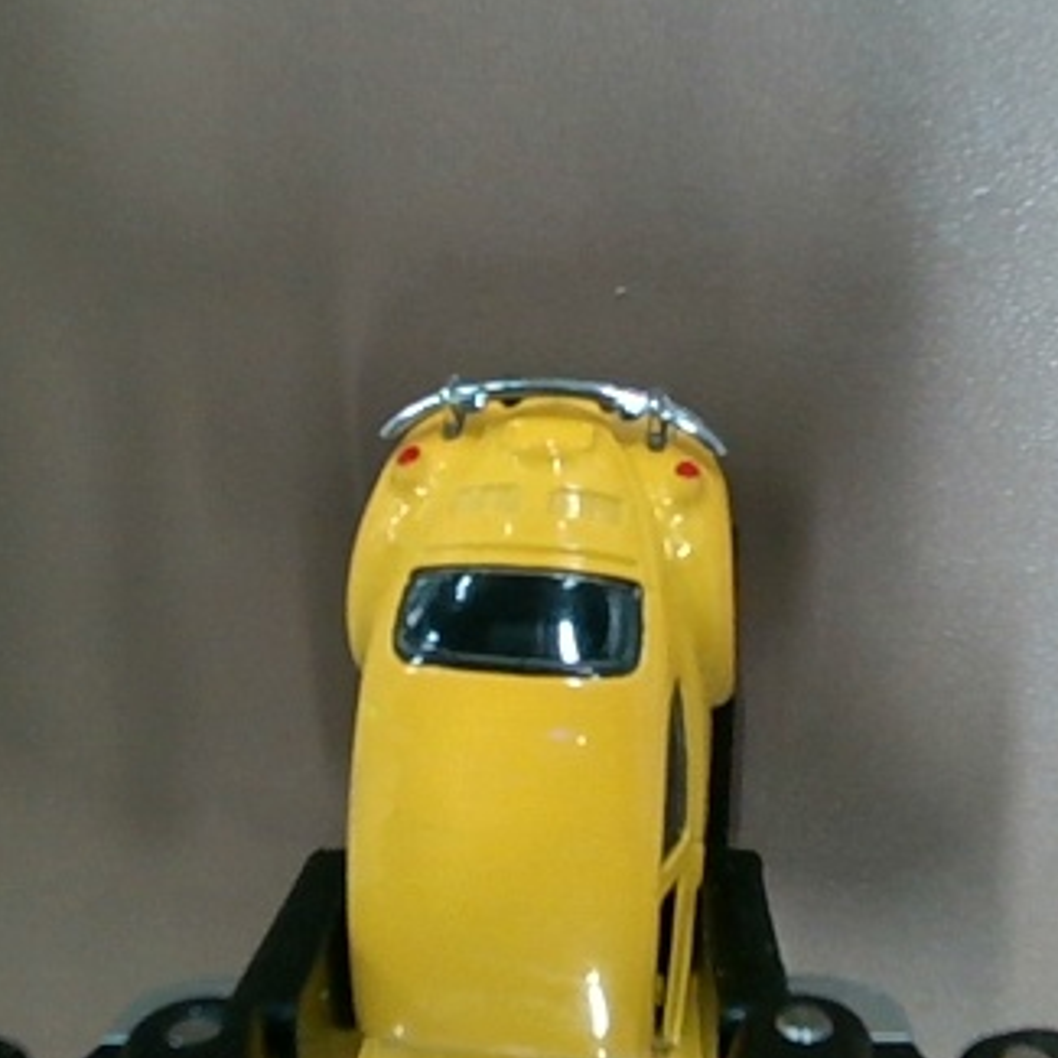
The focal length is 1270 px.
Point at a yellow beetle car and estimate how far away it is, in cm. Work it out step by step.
Position in the image: (538, 590)
Edge pixels: (349, 794), (708, 794)
Span in pixels = 708 - 349 = 359 px
Physical span ~ 3.9 cm
Depth = focal length * physical span / span in pixels = 1270 * 3.9 / 359 = 13.8 cm
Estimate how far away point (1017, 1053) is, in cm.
10.8
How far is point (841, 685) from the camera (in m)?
0.160
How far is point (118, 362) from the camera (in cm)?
16.5
